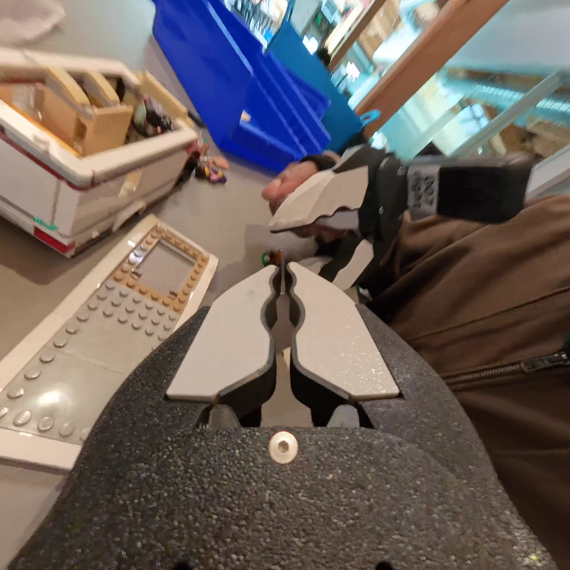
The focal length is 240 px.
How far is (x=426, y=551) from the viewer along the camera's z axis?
3.8cm

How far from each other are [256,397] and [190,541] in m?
0.035

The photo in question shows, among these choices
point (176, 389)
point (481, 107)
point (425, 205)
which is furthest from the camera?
point (481, 107)

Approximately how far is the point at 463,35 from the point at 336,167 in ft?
6.055

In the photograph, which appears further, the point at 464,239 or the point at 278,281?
the point at 464,239

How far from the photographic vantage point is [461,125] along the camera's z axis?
3.977 meters

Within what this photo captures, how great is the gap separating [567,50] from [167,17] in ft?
11.777

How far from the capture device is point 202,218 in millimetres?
246

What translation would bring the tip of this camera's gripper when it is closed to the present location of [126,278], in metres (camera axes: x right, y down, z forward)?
(-0.103, 0.006, 0.012)

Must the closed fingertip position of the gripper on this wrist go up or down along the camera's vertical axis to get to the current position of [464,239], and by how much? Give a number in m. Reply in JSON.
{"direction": "up", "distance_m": 0.048}

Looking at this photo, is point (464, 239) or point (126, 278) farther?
point (464, 239)

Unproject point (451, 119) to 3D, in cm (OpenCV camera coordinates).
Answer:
(282.8, -282.3, 407.2)

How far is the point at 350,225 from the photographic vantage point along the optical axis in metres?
0.209

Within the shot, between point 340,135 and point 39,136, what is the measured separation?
95.3cm

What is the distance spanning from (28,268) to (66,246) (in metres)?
0.023

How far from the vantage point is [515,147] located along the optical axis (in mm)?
3899

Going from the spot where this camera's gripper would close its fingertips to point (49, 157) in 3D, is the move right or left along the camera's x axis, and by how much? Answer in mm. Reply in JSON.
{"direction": "left", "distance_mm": 97}

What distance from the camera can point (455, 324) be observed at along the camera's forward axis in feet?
0.892

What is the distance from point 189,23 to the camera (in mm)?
334

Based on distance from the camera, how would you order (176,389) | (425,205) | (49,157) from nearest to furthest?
(176,389)
(49,157)
(425,205)

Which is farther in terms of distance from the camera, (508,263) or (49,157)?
(508,263)

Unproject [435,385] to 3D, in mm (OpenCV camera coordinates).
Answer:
(42, 28, 66)

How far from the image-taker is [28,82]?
118mm

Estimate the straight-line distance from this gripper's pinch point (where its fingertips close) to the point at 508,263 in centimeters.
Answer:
27.2

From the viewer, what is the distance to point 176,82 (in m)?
0.366

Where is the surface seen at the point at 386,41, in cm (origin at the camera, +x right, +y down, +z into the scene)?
(192.6, -461.9, 453.0)

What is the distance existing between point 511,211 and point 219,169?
0.298 m
